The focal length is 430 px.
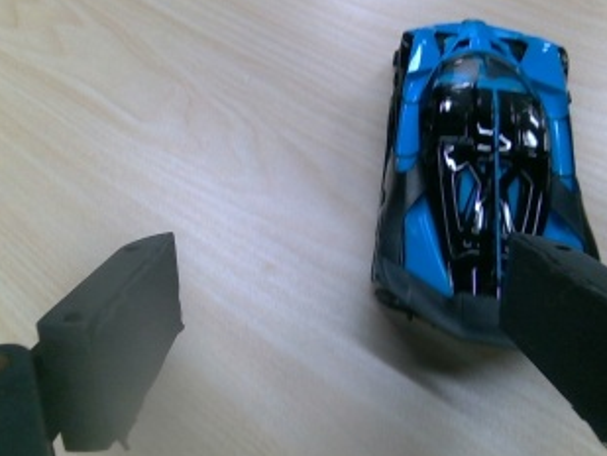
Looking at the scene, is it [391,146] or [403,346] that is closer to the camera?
[403,346]

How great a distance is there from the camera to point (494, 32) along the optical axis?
185 mm

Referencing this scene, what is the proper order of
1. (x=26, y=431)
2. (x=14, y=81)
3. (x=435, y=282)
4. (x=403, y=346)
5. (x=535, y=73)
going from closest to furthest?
(x=26, y=431) < (x=435, y=282) < (x=403, y=346) < (x=535, y=73) < (x=14, y=81)

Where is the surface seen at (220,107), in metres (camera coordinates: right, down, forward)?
(-0.038, -0.055, 0.196)

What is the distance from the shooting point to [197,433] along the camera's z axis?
132 mm

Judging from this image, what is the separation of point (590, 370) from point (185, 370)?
0.115m

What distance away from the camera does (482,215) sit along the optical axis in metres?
0.131

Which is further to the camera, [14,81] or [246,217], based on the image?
[14,81]

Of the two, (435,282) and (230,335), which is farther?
(230,335)

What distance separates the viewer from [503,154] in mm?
137

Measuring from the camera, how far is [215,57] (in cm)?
21.1

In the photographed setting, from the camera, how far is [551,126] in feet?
0.501

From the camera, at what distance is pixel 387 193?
14.1 centimetres

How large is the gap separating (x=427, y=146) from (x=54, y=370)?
12.5 cm

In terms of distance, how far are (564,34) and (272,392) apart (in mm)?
213

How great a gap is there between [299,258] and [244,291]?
0.077 feet

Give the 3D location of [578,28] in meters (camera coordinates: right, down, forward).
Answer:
(0.135, -0.098, 0.208)

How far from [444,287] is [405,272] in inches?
0.47

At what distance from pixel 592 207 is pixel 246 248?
132 millimetres

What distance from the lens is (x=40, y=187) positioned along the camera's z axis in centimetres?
18.0

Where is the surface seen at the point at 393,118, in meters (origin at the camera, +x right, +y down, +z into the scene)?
(0.036, -0.044, 0.171)

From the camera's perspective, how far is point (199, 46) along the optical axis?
0.216 meters

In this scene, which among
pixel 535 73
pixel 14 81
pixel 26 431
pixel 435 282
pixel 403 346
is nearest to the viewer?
pixel 26 431
